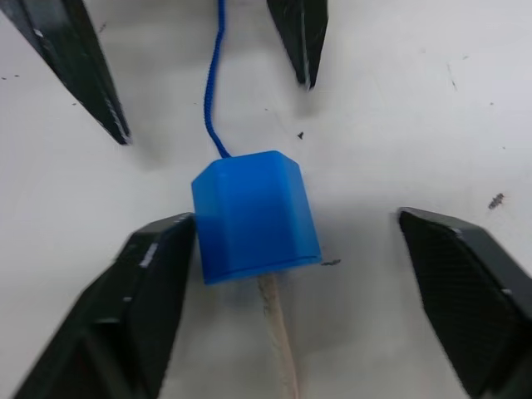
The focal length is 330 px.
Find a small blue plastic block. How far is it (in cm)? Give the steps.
Position in the image: (253, 218)
Edge pixels: (241, 156), (263, 272)
Size in the image = √((263 − 241)² + (272 − 156)²) = 118 px
Actual size ≈ 3.0 cm
Depth = focal length × actual size ÷ size in the image = 330 × 3.0 ÷ 118 = 8.4 cm
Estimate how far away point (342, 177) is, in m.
0.109
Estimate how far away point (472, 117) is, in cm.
11.8
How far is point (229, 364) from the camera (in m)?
0.091
